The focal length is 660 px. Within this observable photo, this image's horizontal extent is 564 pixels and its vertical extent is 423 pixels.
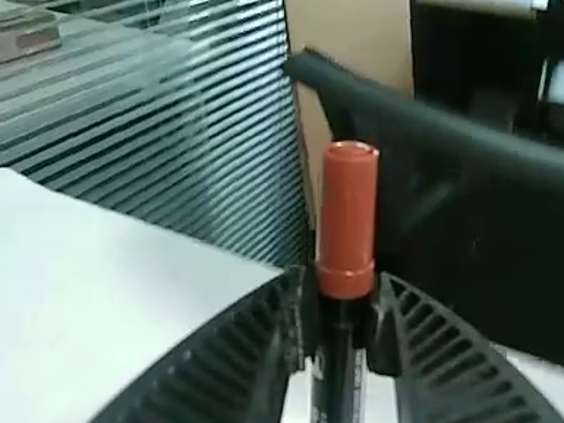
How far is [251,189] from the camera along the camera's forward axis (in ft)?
4.758

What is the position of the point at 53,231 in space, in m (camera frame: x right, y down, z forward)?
(-0.241, 0.021, 0.748)

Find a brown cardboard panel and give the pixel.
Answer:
(347, 9)

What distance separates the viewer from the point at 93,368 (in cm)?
56.0

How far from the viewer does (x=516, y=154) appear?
0.445 m

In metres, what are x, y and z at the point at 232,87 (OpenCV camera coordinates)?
(-0.098, -0.246, 1.321)

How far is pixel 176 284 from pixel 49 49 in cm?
50.0

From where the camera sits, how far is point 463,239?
0.563m

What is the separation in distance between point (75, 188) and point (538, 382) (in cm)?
78.6

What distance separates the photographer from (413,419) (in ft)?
0.317

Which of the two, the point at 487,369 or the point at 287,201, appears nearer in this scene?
the point at 487,369

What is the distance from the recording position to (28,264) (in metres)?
0.696

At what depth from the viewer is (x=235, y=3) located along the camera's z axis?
127.2cm

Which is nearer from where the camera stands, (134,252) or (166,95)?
(134,252)

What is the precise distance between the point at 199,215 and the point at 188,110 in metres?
0.217

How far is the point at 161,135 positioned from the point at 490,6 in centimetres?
96.9

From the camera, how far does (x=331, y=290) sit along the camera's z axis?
0.133 meters

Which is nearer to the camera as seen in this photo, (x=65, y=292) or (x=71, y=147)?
(x=65, y=292)
